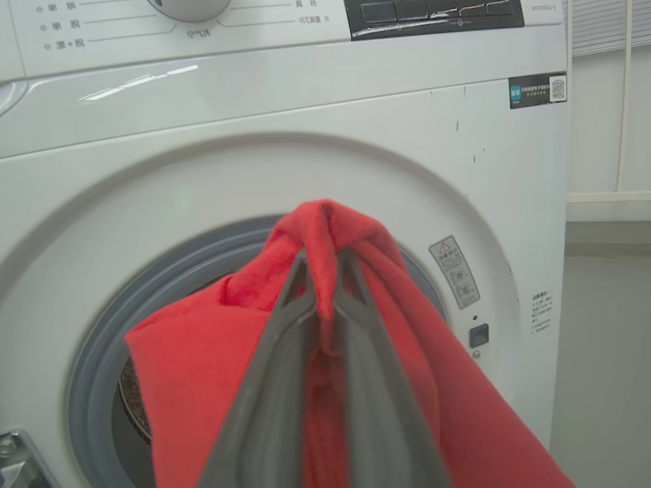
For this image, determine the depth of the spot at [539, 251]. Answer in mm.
roughly 326 millimetres
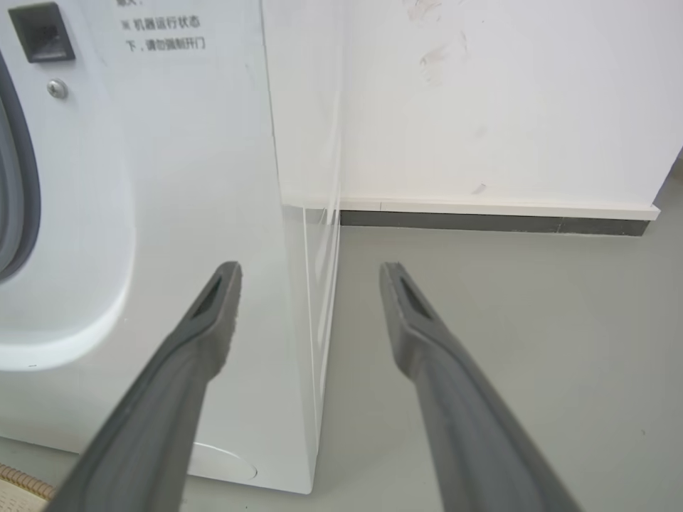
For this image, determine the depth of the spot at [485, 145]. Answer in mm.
roughly 738 millimetres
